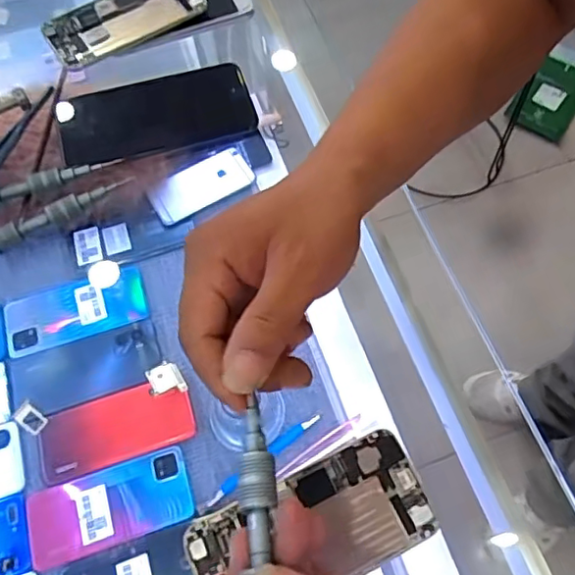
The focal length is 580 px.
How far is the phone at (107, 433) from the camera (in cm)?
63.0
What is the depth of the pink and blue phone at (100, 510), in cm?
58.9
